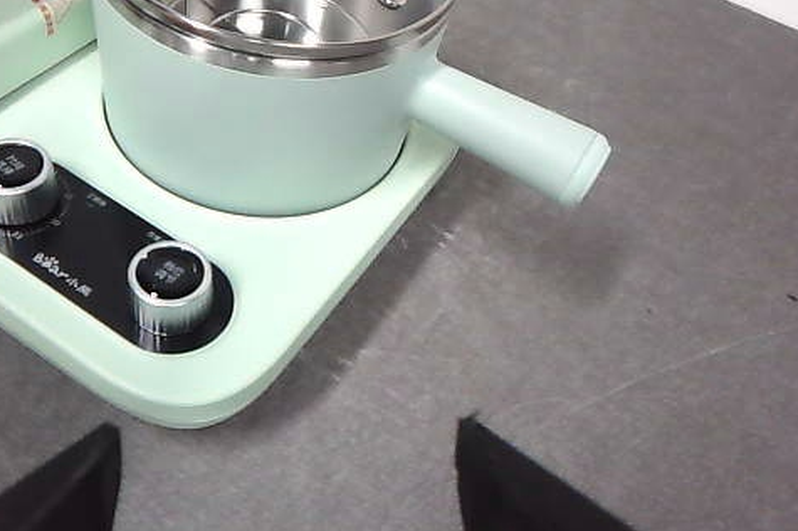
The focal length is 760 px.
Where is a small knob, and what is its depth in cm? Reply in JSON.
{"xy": [14, 182], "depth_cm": 31.1}
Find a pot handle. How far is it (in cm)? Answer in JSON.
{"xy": [536, 145], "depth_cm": 30.2}
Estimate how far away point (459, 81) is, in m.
0.317
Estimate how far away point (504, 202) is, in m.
0.445
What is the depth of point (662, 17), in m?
0.588
